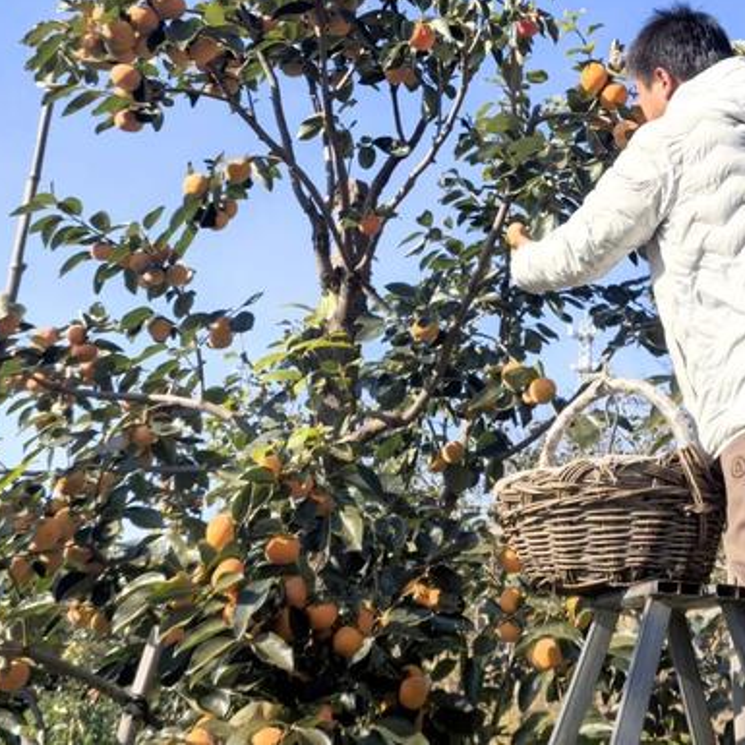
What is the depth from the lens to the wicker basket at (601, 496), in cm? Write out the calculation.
Edge pixels: (493, 494), (722, 494)
Actual size parallel to the image plane ≈ 26.3 cm
Size in pixels = 722 - 493 = 229 px
Focal length ≈ 1200 px
Distance from the camera = focal length × actual size / size in pixels = 1200 × 26.3 / 229 = 137.8 cm
